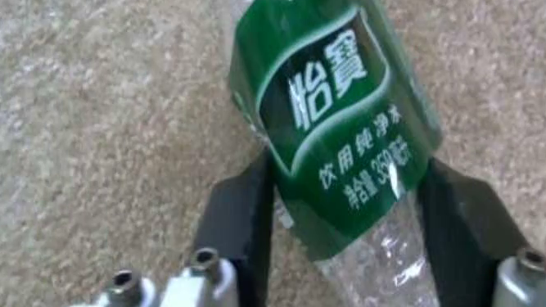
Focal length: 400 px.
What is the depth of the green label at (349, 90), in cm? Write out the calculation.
Physical size ≈ 4.5 cm
Opposite edges: (264, 133), (407, 62)
Apparent size = √((407 − 264)² + (133 − 62)²) = 160 px
Distance from the camera = focal length × physical size / apparent size = 400 × 4.5 / 160 = 11.2 cm
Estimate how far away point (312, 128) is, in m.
0.11
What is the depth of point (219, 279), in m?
0.08
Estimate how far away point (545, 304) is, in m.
0.07
